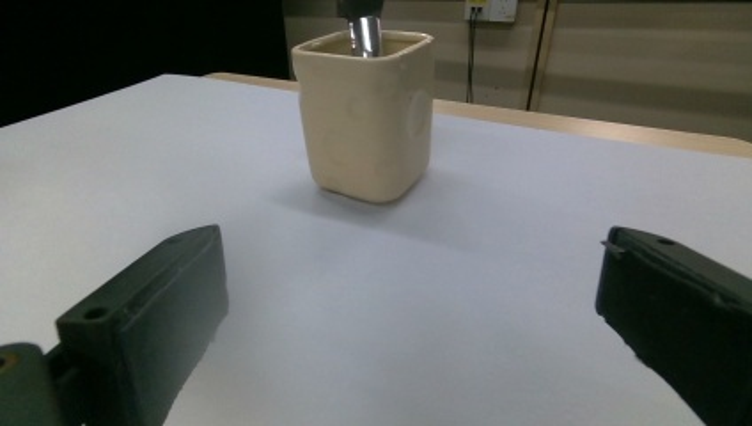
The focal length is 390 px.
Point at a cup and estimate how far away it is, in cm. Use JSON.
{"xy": [366, 112], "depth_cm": 24.5}
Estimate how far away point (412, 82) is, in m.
0.254
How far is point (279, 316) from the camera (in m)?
0.210
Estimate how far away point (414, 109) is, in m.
0.266
